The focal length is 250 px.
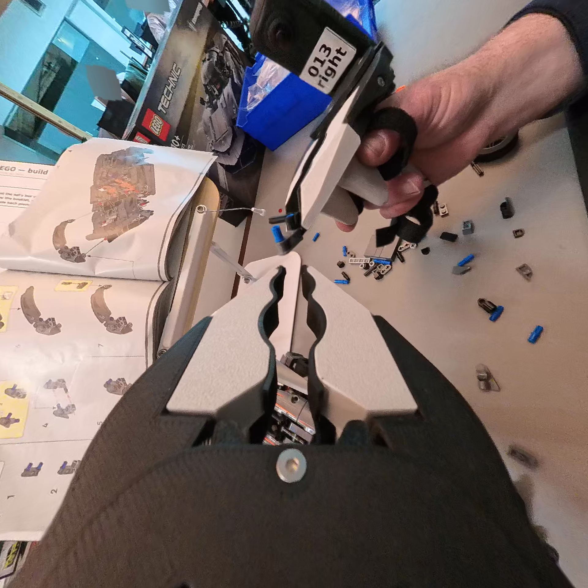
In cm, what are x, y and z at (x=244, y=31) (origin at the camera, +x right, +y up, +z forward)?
(-53.0, 279.6, 262.7)

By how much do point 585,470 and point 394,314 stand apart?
7.15 inches

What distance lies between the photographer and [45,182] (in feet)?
1.082

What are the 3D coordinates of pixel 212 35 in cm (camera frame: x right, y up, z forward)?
(-17.9, 56.5, 54.0)

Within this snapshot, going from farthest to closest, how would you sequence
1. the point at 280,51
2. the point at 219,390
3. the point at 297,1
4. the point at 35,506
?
the point at 35,506
the point at 280,51
the point at 297,1
the point at 219,390

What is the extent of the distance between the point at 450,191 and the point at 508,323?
0.544 ft

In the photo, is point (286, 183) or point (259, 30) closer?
point (259, 30)

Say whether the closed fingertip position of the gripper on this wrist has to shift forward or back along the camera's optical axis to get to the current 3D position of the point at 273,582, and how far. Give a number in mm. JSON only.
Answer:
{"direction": "back", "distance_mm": 115}

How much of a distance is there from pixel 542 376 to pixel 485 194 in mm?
191

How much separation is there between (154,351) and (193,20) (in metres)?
0.672

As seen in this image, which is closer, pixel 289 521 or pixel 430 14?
pixel 289 521

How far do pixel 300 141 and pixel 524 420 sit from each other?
581mm

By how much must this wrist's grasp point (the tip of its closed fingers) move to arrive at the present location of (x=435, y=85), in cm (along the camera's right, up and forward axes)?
(10.0, 13.1, 2.2)

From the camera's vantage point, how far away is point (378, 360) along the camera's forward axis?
0.076 m

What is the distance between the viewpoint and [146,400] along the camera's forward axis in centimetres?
6.5

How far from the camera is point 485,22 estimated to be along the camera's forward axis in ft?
1.091

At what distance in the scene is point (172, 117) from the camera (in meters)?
0.458

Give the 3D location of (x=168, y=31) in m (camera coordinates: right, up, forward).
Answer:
(-0.239, 0.503, 0.472)

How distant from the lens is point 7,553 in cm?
114.5

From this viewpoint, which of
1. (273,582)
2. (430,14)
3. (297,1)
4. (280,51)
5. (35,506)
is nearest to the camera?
(273,582)

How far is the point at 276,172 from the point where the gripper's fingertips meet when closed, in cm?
49.8

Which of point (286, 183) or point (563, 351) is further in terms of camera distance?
point (286, 183)

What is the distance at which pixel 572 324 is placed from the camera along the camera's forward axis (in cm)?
20.2

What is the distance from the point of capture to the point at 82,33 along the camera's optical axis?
4.744m

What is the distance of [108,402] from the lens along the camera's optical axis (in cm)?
25.9

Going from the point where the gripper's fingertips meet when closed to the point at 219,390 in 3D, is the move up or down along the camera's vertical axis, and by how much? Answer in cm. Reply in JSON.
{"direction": "down", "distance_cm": 4.2}

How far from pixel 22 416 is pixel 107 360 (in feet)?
0.319
